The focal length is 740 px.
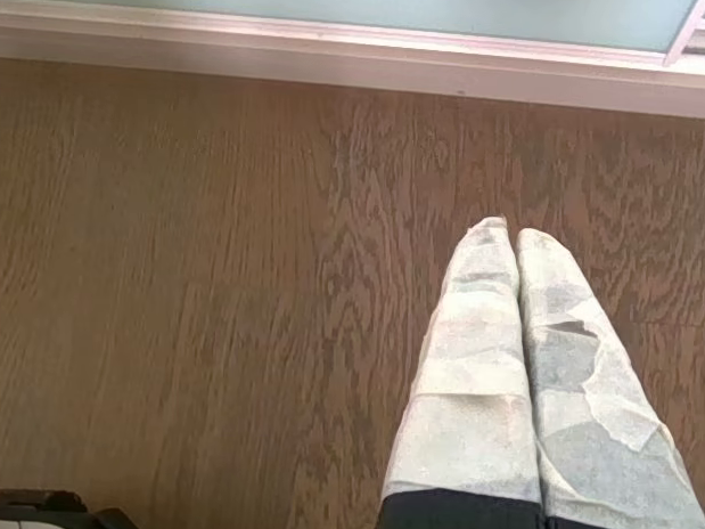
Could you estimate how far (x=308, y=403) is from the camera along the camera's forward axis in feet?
2.304

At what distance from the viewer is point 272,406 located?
0.705 m

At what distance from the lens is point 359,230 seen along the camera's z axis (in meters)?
0.740

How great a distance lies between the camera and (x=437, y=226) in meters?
0.733

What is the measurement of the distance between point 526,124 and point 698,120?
0.180m

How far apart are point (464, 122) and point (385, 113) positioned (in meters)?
0.082

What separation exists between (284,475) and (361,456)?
73 mm

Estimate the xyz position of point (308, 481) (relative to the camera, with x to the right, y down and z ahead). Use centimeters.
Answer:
(-3.9, 20.1, 68.4)

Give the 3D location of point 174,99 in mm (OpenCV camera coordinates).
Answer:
(-181, -170, 798)

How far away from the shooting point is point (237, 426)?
2.309ft

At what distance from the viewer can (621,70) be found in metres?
0.690

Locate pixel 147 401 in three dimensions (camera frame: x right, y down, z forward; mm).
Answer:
(-190, 130, 719)

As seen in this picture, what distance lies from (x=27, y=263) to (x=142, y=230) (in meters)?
0.115

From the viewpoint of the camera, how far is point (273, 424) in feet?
2.297

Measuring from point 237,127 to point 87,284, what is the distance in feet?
0.707

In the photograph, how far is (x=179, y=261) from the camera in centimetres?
75.1

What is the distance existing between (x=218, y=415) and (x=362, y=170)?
27.8 centimetres

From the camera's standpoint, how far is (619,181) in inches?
28.56
